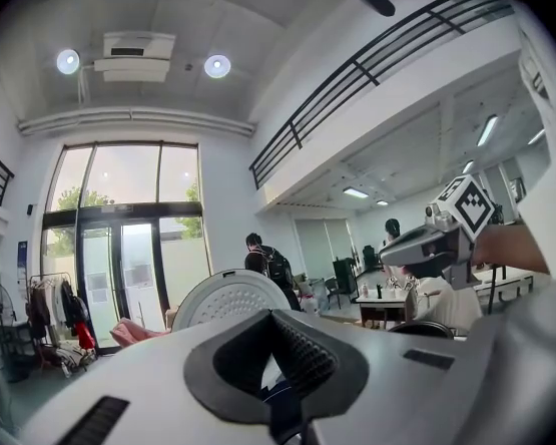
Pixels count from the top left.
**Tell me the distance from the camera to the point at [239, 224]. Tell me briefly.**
3.20 meters or so.

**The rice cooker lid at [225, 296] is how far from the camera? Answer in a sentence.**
The rice cooker lid at [225, 296] sits about 0.27 meters away.

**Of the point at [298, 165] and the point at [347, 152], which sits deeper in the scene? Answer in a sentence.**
The point at [298, 165] is further.

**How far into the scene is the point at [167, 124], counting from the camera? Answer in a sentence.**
The camera is 2.74 meters from the point at [167, 124].

